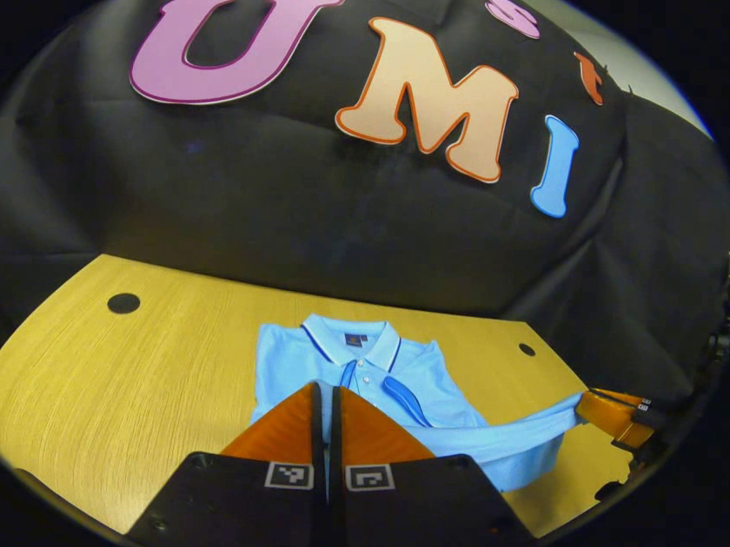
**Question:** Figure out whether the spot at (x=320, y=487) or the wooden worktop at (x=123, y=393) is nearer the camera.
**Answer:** spot at (x=320, y=487)

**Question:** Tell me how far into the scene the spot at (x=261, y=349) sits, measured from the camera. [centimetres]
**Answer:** 33.2

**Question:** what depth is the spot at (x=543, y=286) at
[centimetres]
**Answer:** 63.1

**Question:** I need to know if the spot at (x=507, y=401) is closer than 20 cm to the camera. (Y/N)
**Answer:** N

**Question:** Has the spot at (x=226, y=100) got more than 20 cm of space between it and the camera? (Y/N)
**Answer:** Y

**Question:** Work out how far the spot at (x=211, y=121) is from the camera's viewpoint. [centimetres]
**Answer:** 30.3

